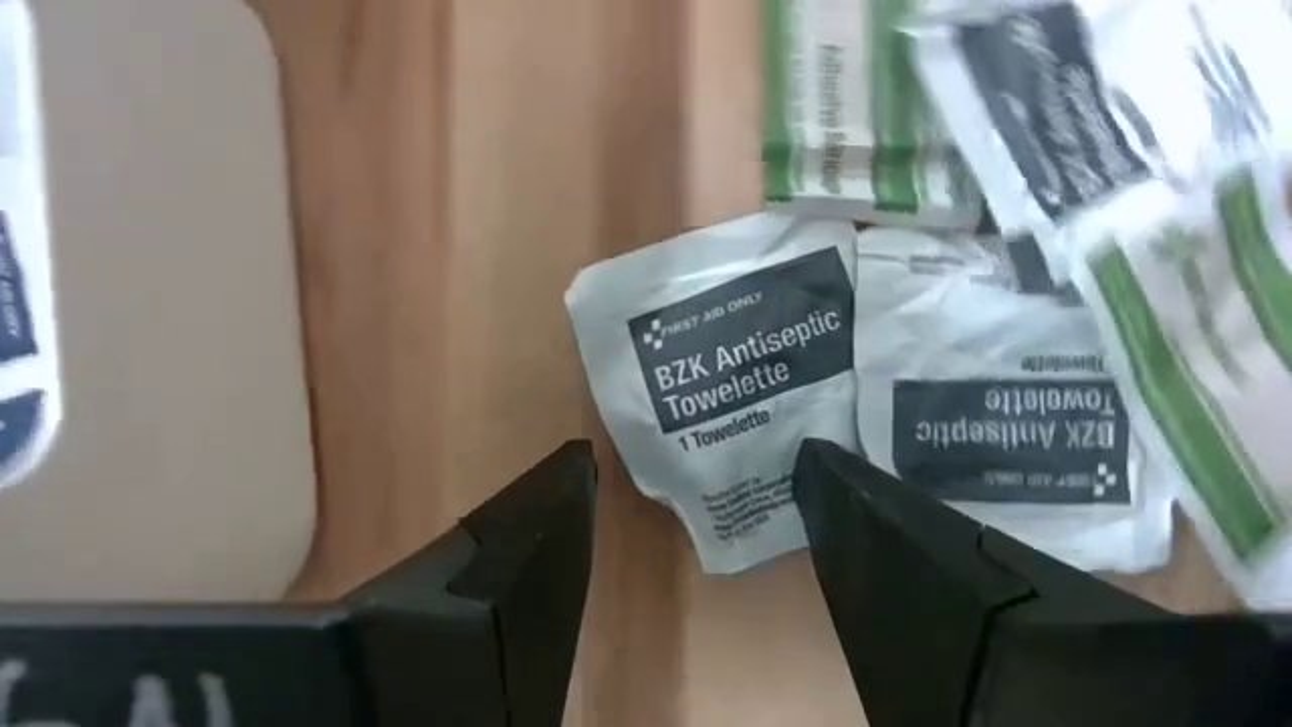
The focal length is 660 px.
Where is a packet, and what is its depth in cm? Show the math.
Pixel: (711, 316)
Endpoints: (698, 230), (796, 548)
Apparent span = √((796 − 698)² + (548 − 230)²) = 333 px
Real span ≈ 5.4 cm
Distance = focal length × real span / apparent span = 660 × 5.4 / 333 = 10.7 cm
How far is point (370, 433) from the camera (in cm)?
11.4
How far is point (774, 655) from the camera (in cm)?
10.6
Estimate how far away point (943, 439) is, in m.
0.10
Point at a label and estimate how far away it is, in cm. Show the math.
Pixel: (1020, 441)
Endpoints: (893, 442), (1127, 442)
Apparent span = 1127 − 893 = 234 px
Real span ≈ 3.5 cm
Distance = focal length × real span / apparent span = 660 × 3.5 / 234 = 9.9 cm
